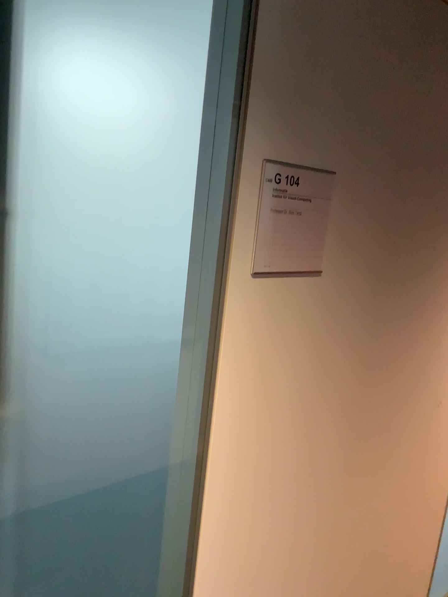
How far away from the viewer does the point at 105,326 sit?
887 mm

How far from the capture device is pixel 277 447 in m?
1.12

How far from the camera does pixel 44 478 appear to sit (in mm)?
861

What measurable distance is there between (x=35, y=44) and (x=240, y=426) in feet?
2.53

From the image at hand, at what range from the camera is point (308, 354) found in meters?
1.13

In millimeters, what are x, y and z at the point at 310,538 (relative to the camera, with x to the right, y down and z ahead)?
(227, 642, 1291)

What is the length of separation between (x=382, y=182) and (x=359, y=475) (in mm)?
812

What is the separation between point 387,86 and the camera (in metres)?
1.13

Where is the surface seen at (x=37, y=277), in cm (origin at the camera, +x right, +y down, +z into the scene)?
(-30, -2, 79)

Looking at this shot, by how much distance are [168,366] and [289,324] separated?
272mm

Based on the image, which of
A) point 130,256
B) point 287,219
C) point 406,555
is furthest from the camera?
point 406,555

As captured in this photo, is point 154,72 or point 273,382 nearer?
point 154,72

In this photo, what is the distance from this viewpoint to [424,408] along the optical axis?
1.59 m

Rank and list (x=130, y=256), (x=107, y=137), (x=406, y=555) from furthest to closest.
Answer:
(x=406, y=555) → (x=130, y=256) → (x=107, y=137)

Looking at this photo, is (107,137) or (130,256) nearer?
(107,137)

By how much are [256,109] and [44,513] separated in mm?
807

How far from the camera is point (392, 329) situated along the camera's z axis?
136cm

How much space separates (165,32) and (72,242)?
0.39m

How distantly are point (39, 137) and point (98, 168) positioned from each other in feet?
0.34

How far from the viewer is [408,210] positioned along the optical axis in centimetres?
129

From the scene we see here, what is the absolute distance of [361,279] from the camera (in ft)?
3.98

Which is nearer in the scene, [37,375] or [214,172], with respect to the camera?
[37,375]

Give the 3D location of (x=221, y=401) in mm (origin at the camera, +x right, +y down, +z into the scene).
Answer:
(-3, 214, 972)
